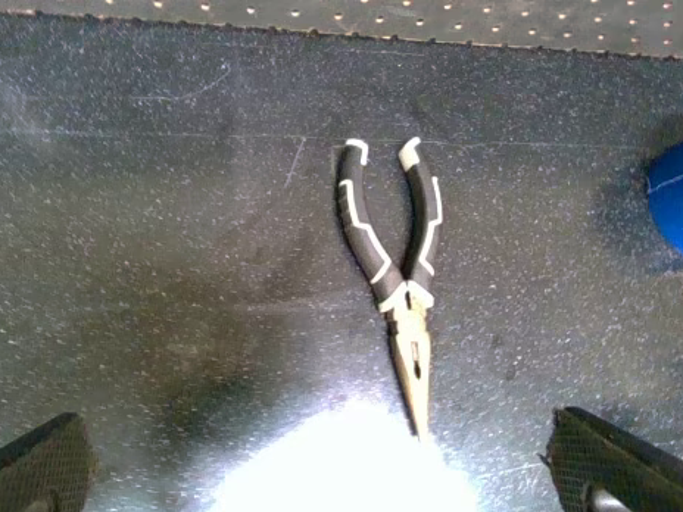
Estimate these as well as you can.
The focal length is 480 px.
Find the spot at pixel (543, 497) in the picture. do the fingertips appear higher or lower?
higher

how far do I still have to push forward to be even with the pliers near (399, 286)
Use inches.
6.0 inches

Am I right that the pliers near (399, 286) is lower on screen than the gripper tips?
no

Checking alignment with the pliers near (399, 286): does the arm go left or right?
right

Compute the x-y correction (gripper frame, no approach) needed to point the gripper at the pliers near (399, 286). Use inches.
right 1.5 inches / down 1.9 inches

